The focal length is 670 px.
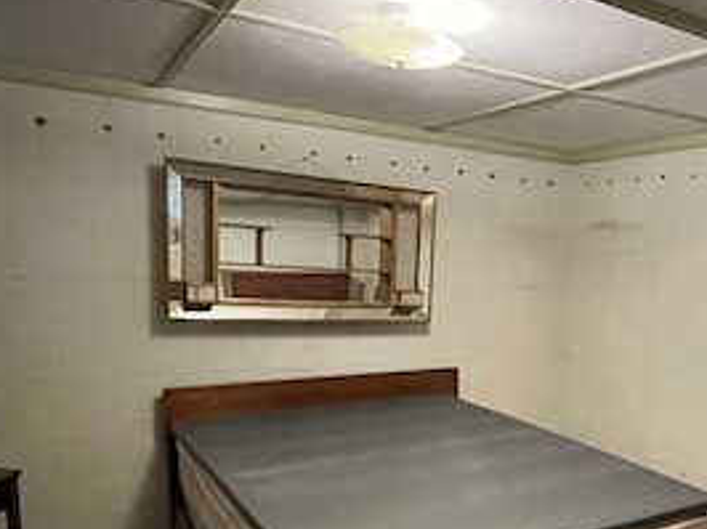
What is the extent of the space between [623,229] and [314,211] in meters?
1.73

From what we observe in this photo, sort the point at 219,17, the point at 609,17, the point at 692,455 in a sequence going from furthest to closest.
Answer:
the point at 692,455 > the point at 219,17 > the point at 609,17

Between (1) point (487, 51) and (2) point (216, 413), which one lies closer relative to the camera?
(1) point (487, 51)

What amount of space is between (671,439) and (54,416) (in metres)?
2.97

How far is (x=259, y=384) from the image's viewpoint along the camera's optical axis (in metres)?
3.57

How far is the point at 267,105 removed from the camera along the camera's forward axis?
3.56 metres

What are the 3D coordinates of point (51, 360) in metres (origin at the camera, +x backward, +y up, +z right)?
(-3.29, -0.45, -1.20)

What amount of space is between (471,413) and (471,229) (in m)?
1.16

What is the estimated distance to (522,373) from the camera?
4147 mm

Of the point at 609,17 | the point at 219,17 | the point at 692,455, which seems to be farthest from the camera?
the point at 692,455

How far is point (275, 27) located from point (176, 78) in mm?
942

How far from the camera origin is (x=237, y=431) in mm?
3139

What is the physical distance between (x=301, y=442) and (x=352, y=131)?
1662mm

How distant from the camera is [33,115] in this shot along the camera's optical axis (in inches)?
129

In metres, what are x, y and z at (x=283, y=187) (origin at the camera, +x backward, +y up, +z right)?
(-3.57, 0.34, -0.27)

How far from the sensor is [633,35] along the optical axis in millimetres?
1983

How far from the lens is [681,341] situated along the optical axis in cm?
327

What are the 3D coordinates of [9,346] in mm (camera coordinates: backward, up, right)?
(-3232, -386, -1331)

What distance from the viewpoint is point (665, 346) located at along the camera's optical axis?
11.1 ft

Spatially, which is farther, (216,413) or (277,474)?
(216,413)

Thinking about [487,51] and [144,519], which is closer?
[487,51]

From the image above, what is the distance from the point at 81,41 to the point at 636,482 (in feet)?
8.08

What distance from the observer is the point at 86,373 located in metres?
3.33
